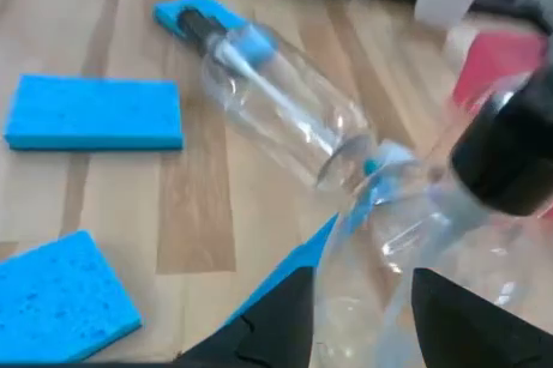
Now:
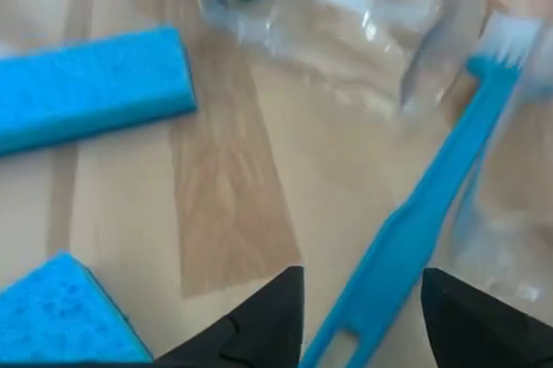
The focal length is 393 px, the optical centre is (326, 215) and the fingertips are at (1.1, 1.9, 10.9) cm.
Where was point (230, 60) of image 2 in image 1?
[212, 118]
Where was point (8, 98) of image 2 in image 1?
[45, 111]
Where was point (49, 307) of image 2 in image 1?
[73, 265]
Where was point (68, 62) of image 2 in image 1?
[92, 94]
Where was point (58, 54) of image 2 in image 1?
[84, 84]
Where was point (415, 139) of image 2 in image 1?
[322, 204]
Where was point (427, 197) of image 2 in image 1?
[317, 244]
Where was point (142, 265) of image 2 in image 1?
[129, 249]
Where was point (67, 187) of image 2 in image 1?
[79, 184]
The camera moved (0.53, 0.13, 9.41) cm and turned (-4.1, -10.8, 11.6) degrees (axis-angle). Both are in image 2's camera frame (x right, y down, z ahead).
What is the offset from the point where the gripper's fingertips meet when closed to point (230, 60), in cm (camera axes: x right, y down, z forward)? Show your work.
In image 1: (212, 118)
Lens distortion: small
Without the rotation = (212, 118) rotated by (4.1, 10.8, -11.6) degrees = (268, 109)
Shift in y = 109 - 60 = 49 px
Pixels from centre = 109 - 215 = -106 px
Depth = (focal length * move down - pixels from centre * move ahead) / shift = (393 * 0.13 - (-106) * 9.41) / 49 = (51.09 - (-997.46)) / 49 = 1048.55 / 49 = 21.4 cm
Right of the camera = (x - centre x) * depth / focal length = (230 - 326) * 21.4 / 393 = -5.2 cm
Down from the camera = (y - centre y) * depth / focal length = (60 - 215) * 21.4 / 393 = -8.4 cm
From the fingertips = (right, down, depth) - fingertips = (-5.2, -8.4, 21.4) - (1.1, 1.9, 10.9) = (-6.3, -10.3, 10.5) cm
Between the fingers? no
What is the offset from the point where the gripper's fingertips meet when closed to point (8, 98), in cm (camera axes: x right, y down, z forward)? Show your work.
In image 1: (45, 111)
Lens distortion: small
Without the rotation = (45, 111) rotated by (4.1, 10.8, -11.6) degrees = (125, 140)
Shift in x = 125 - 8 = 117 px
Pixels from centre = 125 - 326 = -201 px
Depth = (focal length * move right - pixels from centre * move ahead) / shift = (393 * 0.53 - (-201) * 9.41) / 117 = (208.29 - (-1891.41)) / 117 = 2099.7 / 117 = 17.9 cm
Right of the camera: about -14.7 cm
Down from the camera: about -5.4 cm
From the fingertips = (right, down, depth) - fingertips = (-14.7, -5.4, 17.9) - (1.1, 1.9, 10.9) = (-15.8, -7.3, 7.0) cm
Between the fingers? no
